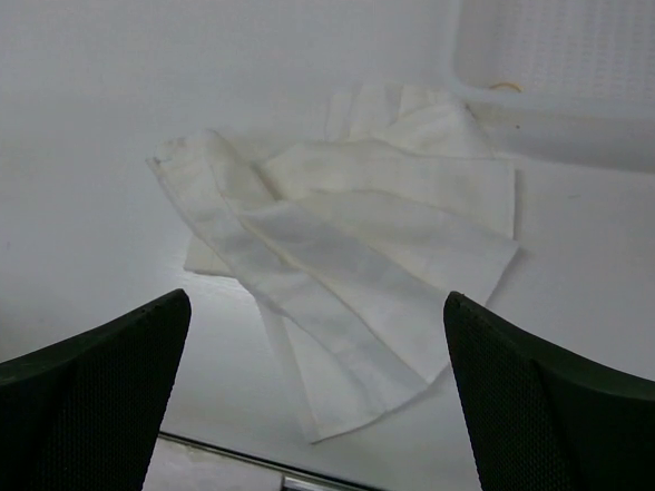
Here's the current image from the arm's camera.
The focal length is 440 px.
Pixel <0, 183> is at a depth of 611 mm.
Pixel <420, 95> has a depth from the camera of 499 mm.
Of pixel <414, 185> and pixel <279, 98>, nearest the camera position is pixel <414, 185>.
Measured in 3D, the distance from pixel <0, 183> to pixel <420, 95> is 582 mm.
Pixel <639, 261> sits 415 mm from the camera.
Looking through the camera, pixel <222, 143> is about 457 mm away.
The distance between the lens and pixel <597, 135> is 447 mm.
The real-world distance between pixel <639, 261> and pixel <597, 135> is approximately 136 mm.
